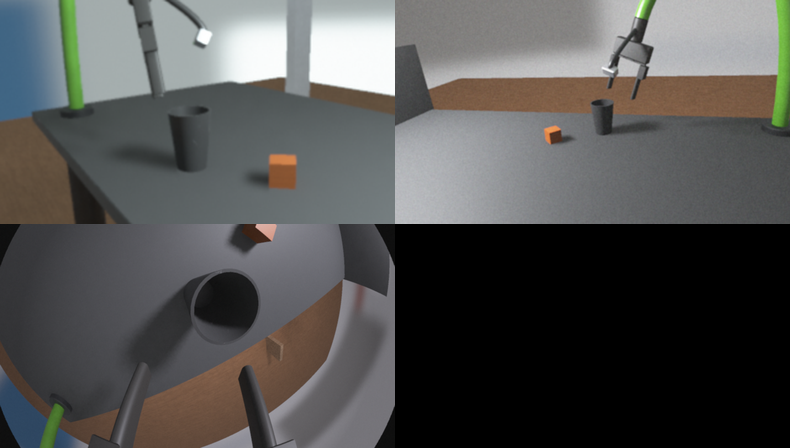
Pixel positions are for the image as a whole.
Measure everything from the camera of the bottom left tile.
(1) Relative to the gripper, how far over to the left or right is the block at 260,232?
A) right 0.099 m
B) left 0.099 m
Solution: A
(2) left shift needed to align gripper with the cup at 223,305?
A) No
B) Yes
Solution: A
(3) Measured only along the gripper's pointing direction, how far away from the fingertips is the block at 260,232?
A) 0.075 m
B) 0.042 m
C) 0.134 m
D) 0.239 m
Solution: C
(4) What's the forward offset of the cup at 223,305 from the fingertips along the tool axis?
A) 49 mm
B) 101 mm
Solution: B
